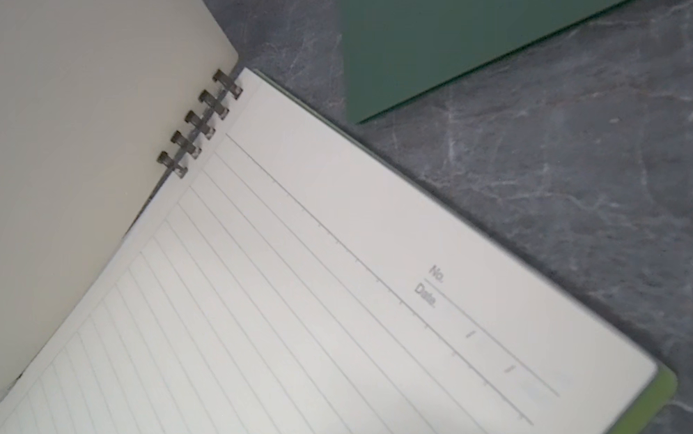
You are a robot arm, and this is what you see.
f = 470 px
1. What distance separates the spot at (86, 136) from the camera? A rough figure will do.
17 cm
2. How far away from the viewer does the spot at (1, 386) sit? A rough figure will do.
19 cm
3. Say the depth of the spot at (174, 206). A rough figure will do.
20 cm
